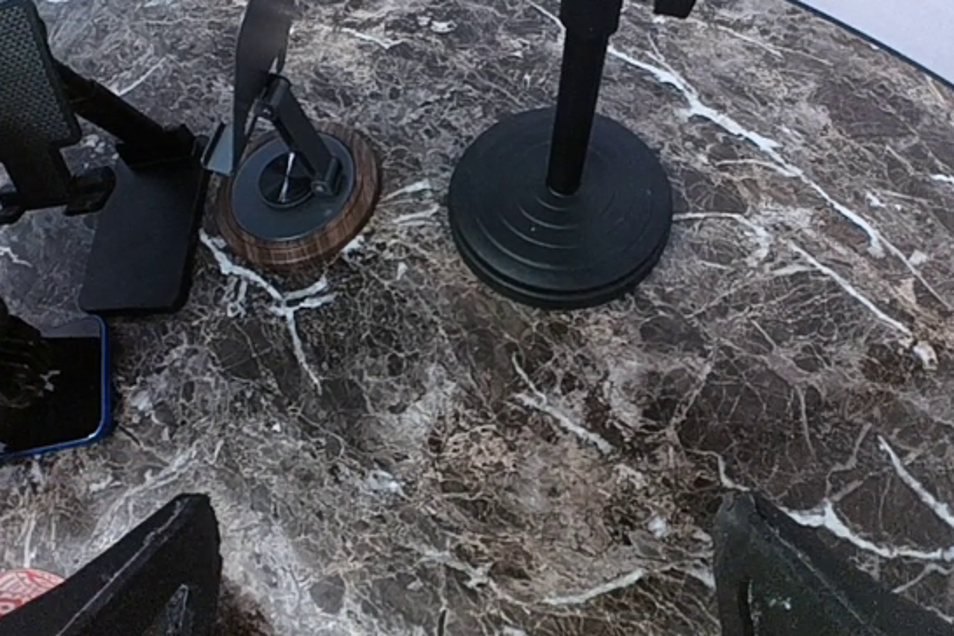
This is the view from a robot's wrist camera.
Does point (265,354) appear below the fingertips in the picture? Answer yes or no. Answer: No.
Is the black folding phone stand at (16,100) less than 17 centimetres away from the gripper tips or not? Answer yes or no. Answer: No.
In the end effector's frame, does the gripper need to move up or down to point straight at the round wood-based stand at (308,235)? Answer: Down.
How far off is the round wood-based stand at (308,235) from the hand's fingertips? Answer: 8.7 inches.
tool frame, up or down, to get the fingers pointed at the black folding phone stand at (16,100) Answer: Up.
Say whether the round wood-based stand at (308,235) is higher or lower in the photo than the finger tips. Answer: Higher.
